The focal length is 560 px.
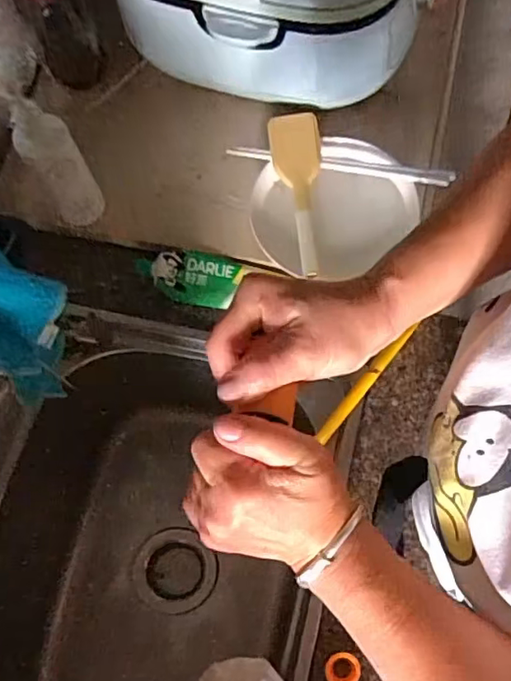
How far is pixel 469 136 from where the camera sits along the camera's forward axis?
1.625 m

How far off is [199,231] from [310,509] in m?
0.454

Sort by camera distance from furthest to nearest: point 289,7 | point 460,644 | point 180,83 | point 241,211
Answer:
point 180,83
point 241,211
point 289,7
point 460,644

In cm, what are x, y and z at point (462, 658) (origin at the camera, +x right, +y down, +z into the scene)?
(10.8, 16.6, 25.5)

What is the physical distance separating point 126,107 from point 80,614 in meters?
0.619

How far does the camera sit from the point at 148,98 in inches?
29.88

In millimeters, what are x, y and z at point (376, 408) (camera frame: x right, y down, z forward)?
(133, 75, 597)

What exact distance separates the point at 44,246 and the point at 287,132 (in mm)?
298

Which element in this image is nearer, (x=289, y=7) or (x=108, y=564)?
(x=289, y=7)

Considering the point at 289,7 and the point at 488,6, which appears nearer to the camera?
the point at 289,7

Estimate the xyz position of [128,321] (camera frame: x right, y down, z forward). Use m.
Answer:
(-0.136, -0.013, 0.663)

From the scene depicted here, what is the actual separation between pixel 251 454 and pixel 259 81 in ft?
1.685

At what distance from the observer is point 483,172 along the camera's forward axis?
33.9cm

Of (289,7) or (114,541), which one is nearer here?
(289,7)

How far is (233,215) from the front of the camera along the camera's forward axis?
0.686 meters

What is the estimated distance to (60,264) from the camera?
2.256 feet

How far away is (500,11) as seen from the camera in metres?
1.744

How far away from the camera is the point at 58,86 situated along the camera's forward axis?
73.9 centimetres

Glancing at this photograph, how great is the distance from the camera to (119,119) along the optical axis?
2.464ft

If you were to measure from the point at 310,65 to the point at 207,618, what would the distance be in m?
0.647

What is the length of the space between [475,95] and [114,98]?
130.0 cm

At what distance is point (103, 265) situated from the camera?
2.294 ft

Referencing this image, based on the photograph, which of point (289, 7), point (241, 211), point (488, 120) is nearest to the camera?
point (289, 7)
